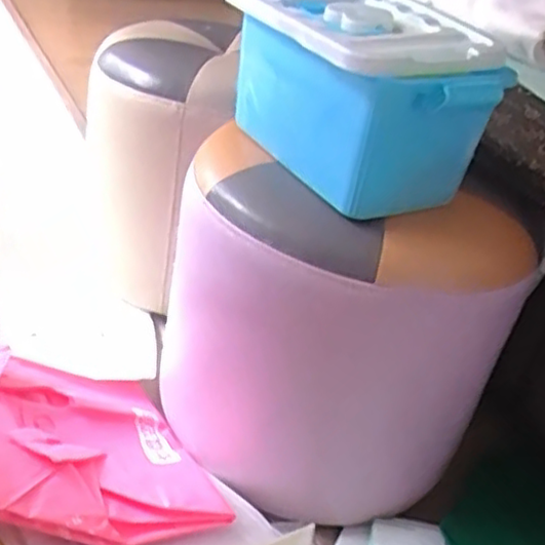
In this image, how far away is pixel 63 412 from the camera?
0.747 m

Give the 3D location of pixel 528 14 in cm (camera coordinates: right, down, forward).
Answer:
(29.4, -29.7, 83.6)

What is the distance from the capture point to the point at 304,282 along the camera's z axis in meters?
0.622

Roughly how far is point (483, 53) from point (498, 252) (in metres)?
0.173

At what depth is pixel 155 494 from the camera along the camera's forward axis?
0.674 m

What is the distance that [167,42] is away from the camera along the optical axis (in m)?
0.953

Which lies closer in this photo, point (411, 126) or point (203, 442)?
point (411, 126)

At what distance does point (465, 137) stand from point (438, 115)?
5.6 cm

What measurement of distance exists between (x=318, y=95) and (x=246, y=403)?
11.51 inches

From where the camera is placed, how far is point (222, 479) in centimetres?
75.6

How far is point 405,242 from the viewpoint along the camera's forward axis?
62.7 cm

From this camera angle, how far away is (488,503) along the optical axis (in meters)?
0.894

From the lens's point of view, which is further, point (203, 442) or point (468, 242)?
point (203, 442)

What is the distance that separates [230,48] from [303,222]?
0.498 metres

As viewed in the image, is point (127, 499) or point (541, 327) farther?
point (541, 327)

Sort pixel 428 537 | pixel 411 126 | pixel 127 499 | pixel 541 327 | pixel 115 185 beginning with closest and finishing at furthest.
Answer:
pixel 411 126, pixel 127 499, pixel 428 537, pixel 541 327, pixel 115 185

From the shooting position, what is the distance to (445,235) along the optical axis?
63.7 cm

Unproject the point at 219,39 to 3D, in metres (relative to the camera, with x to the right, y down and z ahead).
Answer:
(-0.078, -0.341, 1.051)

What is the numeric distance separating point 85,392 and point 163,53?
1.486ft

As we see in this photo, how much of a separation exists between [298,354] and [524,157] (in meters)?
0.288

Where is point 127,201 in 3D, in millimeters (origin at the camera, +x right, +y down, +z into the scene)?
(-203, -99, 1004)

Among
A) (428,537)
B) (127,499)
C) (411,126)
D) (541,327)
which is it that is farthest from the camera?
(541,327)

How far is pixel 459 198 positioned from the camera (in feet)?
2.240
